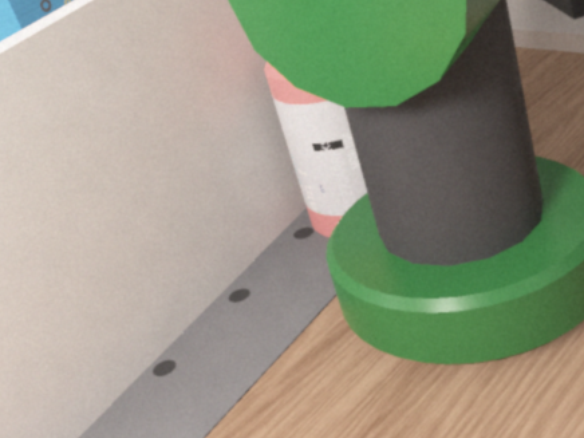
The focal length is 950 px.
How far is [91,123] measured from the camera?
1.388 feet

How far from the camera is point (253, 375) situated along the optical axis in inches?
17.26

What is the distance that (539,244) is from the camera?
40.4 centimetres

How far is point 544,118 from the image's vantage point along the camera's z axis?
0.576 metres

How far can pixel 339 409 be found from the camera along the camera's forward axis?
405mm

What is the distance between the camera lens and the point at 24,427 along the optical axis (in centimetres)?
41.0

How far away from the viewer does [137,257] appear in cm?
45.3

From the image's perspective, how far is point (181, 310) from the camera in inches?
18.96
